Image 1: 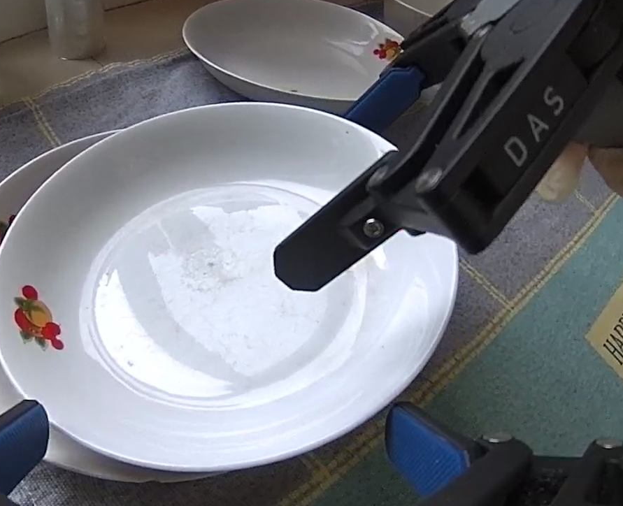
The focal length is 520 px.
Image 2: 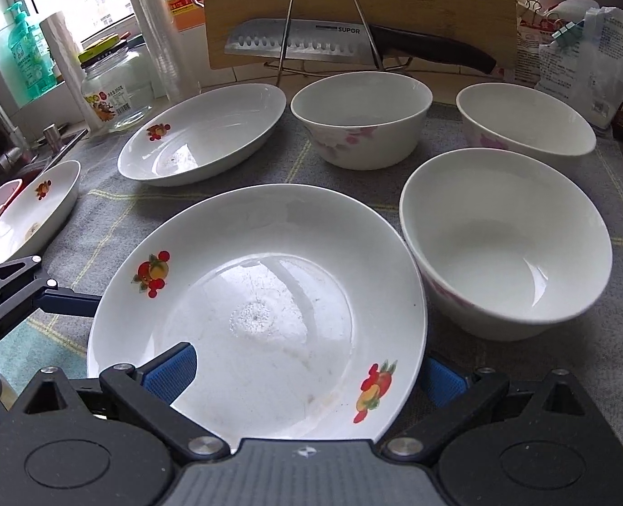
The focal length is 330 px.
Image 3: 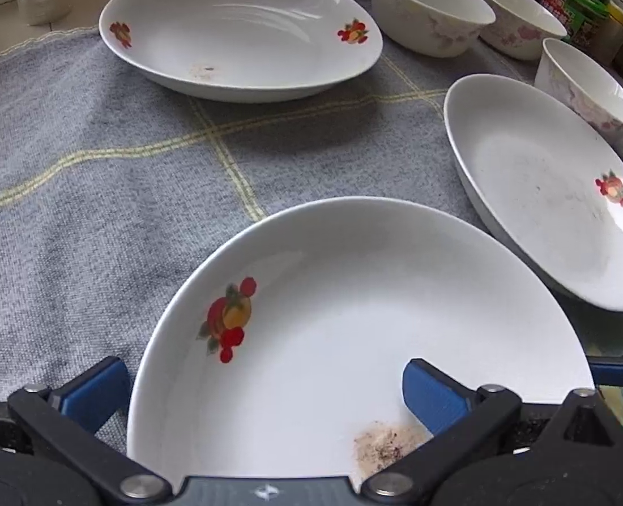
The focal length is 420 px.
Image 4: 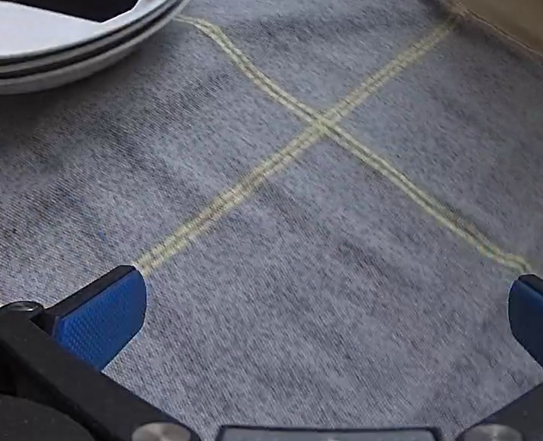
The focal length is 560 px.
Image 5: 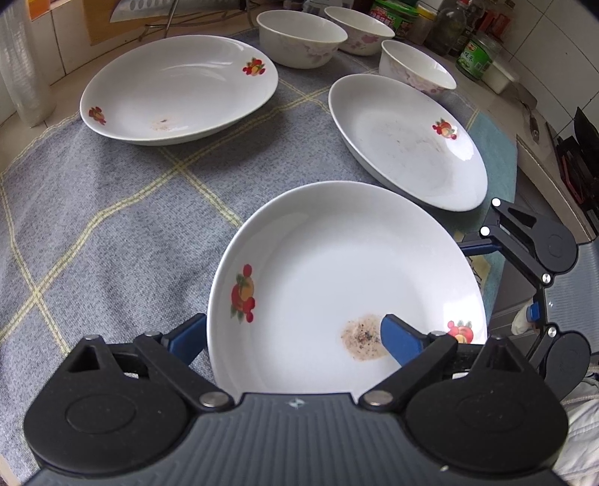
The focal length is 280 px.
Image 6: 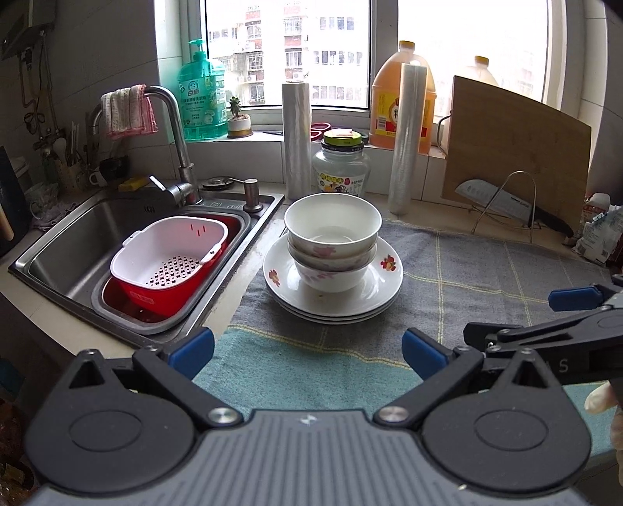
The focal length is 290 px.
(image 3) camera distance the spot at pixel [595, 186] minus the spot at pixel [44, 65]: 1.7 inches
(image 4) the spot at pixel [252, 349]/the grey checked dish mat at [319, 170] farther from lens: The grey checked dish mat at [319, 170]
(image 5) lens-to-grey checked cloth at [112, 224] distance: 6.2 inches
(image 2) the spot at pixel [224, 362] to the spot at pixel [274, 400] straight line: 1.4 inches
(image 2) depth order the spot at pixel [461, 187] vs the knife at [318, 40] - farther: The knife at [318, 40]
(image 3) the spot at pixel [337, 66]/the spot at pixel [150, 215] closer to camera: The spot at pixel [150, 215]
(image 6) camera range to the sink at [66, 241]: 24.0 inches
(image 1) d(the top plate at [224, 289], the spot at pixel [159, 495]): 3.1 inches
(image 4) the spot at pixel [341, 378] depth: 7.5 inches
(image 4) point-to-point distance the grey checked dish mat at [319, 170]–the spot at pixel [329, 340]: 3.0 inches
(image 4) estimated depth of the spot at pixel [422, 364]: 7.7 inches
